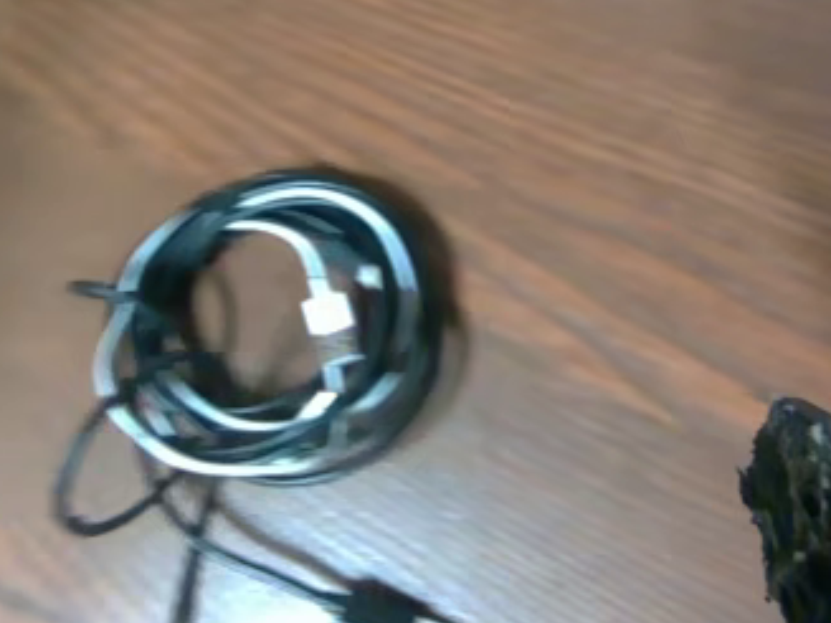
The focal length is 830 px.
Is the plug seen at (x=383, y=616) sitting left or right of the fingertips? right
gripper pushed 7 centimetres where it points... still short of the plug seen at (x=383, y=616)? yes
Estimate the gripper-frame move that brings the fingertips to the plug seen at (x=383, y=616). 1.5 centimetres right, 18.2 centimetres down and 12.8 centimetres forward
